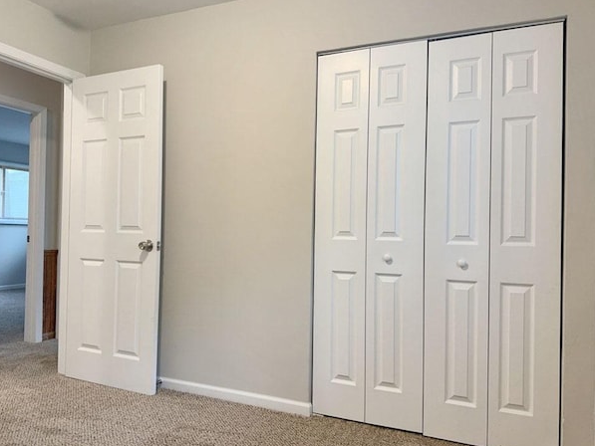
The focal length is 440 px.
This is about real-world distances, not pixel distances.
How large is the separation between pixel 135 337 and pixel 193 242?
27.1 inches

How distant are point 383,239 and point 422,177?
1.21ft

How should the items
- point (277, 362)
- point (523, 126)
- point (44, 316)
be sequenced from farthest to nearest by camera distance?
point (44, 316)
point (277, 362)
point (523, 126)

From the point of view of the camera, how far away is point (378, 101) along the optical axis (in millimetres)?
2321

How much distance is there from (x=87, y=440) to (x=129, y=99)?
1.94 m

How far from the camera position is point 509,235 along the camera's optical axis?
2.09m

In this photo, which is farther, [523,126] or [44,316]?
[44,316]

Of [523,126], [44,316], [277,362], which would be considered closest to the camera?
[523,126]

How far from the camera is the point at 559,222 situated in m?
2.00

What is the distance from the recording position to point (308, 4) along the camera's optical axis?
8.14 ft

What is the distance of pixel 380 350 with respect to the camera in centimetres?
229

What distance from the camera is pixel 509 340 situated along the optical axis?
2.07 m

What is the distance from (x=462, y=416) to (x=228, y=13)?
257 centimetres

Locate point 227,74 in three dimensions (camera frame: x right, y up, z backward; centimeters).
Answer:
(-42, 90, -267)

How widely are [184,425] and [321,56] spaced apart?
2.09 metres

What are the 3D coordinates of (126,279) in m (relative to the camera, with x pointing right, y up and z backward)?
(-1.07, -0.35, -2.75)

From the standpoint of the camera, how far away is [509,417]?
6.71 feet

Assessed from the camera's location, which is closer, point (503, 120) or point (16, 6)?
point (503, 120)

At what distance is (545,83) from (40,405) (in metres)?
3.07

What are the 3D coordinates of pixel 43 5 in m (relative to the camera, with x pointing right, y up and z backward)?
(-1.58, 1.35, -2.75)

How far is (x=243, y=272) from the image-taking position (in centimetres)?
259

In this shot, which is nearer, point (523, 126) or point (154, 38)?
point (523, 126)

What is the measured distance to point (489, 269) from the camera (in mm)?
2104
